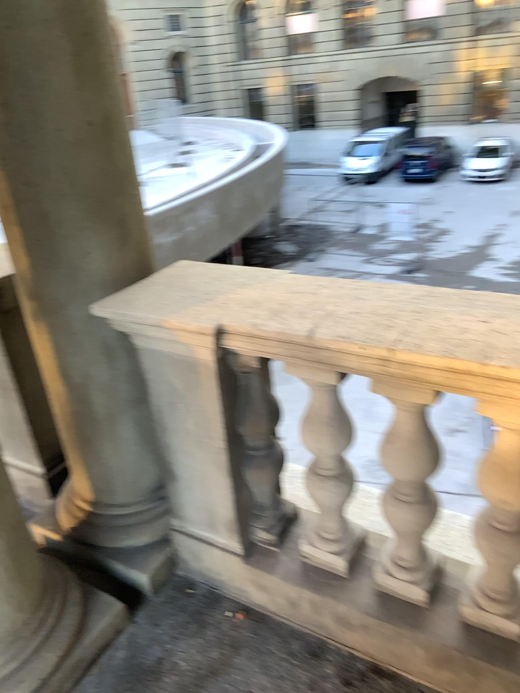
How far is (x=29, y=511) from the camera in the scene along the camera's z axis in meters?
2.20

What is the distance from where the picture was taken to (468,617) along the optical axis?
1434 millimetres

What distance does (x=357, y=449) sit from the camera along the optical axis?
1.83m

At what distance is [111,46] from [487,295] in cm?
115

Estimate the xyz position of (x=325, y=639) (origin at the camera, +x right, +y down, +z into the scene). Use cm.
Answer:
(19, 88, 169)

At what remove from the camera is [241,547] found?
1.75 meters

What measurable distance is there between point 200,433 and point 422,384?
66 cm

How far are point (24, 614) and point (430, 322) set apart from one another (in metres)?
1.28

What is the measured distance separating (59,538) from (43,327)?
31.0 inches

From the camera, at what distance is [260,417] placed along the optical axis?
5.28ft

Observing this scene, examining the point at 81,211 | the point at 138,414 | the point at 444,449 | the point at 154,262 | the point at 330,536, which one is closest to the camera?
the point at 444,449

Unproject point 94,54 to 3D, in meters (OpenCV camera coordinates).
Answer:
(-0.42, -0.72, 1.46)

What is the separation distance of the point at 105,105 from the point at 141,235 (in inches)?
14.7

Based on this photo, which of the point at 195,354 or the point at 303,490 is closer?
the point at 195,354

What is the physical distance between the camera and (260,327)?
1.30 m

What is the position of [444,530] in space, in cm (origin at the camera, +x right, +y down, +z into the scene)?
(62, 64, 192)

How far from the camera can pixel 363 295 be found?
135 centimetres

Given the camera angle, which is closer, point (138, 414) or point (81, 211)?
point (81, 211)

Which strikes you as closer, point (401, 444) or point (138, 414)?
point (401, 444)

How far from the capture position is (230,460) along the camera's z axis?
1636mm

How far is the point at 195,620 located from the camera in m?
1.77

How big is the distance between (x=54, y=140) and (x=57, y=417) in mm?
901

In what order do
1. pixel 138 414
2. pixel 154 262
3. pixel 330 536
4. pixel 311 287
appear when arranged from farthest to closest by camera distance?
pixel 154 262 > pixel 138 414 > pixel 330 536 > pixel 311 287
